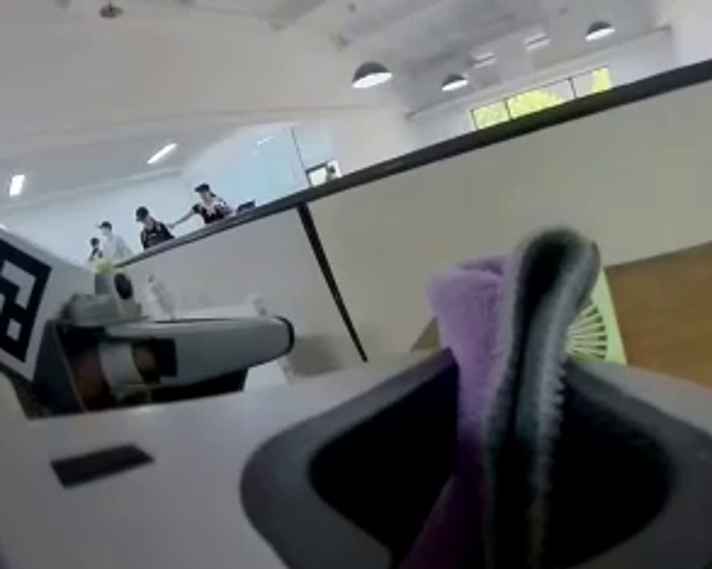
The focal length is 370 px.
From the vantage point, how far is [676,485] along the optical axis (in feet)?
0.142

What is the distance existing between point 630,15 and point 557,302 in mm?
6653

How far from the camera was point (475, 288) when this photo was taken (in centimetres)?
9.6

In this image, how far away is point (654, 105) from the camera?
1.187 ft

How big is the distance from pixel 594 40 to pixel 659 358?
6261 millimetres

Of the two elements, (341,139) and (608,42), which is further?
(341,139)

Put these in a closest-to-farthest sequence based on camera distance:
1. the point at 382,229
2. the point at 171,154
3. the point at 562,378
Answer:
1. the point at 562,378
2. the point at 382,229
3. the point at 171,154

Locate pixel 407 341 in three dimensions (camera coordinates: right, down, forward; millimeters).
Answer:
(108, 127, 840)

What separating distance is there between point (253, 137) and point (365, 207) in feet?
20.769

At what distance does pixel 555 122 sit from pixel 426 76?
6.374m

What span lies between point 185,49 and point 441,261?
4990mm

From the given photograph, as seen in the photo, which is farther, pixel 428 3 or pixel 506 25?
pixel 506 25

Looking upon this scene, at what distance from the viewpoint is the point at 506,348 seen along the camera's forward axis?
0.275 ft

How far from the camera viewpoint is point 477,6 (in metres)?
4.307

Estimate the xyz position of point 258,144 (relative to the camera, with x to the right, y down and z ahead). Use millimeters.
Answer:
(-1797, -2307, 6381)

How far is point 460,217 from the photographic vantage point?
2.078ft

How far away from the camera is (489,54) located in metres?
5.047

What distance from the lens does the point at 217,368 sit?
0.719 feet

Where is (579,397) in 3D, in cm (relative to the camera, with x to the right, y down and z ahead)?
(4.7, 2.8, 7.4)

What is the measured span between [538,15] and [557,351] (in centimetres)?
674.0

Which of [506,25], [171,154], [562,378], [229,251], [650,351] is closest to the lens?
[562,378]

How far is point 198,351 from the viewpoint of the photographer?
0.708 feet
